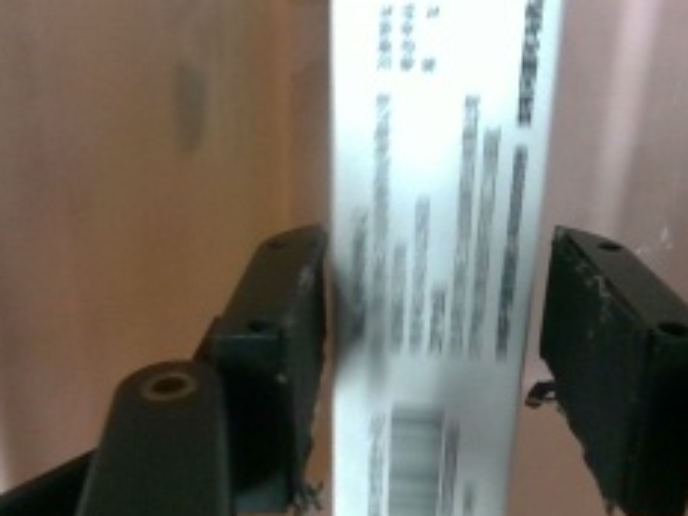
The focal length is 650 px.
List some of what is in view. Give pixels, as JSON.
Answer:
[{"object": "white carton", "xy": [443, 194]}]

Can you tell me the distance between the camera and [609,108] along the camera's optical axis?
0.545ft

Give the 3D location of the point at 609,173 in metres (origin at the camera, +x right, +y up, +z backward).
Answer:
(0.073, 0.023, -0.172)

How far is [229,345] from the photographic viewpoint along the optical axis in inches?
2.84

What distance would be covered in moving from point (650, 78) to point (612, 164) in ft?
0.08

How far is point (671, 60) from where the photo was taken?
0.524ft

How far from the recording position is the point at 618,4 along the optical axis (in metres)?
0.16

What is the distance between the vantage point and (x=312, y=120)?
0.584 ft

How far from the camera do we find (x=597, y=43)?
6.33 inches

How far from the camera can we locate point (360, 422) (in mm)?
86

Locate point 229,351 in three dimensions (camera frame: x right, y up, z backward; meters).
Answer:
(-0.013, -0.010, -0.072)

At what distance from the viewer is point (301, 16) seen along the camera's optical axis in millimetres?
168

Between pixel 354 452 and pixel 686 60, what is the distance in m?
0.14
